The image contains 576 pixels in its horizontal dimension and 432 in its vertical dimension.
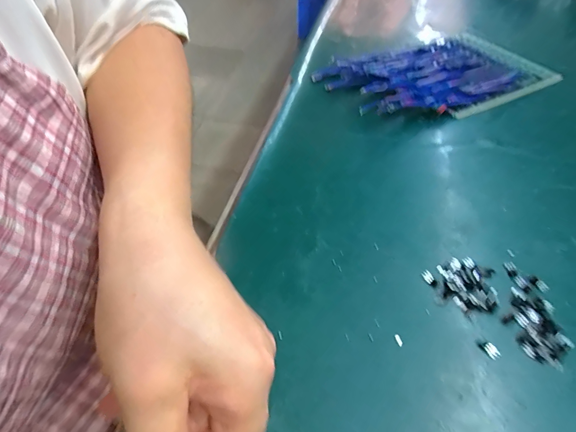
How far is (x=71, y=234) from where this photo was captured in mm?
217

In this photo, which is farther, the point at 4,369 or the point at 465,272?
the point at 465,272

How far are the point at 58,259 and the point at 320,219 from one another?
181 millimetres

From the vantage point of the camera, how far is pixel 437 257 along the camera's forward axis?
272 millimetres

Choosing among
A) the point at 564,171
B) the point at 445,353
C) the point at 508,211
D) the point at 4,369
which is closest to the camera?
the point at 4,369

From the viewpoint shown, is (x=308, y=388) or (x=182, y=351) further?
(x=308, y=388)

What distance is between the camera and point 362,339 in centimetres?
22.9

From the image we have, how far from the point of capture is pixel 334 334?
23.0 cm

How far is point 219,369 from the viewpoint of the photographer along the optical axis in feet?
0.493

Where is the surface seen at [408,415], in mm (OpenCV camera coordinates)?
(66, 110, 199)

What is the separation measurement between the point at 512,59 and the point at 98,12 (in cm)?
52.5

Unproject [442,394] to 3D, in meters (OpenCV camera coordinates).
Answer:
(0.088, 0.102, 0.207)

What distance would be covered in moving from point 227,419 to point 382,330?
0.116 metres

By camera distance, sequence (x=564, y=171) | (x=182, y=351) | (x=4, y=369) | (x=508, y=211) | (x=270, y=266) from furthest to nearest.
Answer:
(x=564, y=171), (x=508, y=211), (x=270, y=266), (x=4, y=369), (x=182, y=351)

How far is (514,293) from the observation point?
0.815 feet

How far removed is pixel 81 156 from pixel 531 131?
43.7cm

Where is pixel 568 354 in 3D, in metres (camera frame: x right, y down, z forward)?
(0.172, 0.085, 0.220)

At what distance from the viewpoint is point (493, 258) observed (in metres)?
0.269

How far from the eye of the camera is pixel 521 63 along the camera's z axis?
0.503 meters

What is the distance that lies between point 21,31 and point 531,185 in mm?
380

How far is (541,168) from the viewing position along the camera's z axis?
0.336 metres

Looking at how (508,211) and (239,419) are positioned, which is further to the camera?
(508,211)

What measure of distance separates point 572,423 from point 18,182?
315 millimetres
